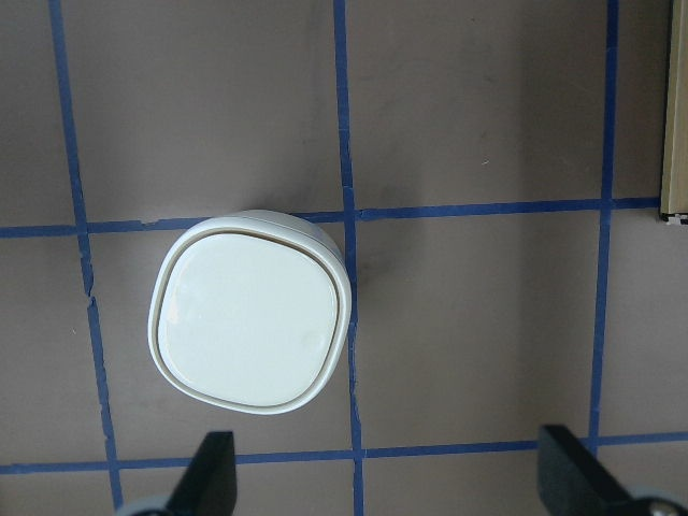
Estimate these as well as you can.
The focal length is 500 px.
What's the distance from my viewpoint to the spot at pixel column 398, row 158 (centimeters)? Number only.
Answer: 44.7
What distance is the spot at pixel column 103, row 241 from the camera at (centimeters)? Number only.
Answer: 45.5
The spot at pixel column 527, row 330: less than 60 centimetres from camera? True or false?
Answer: true
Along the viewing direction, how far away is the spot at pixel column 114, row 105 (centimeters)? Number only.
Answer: 43.2
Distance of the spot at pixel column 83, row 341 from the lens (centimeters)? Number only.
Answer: 47.4
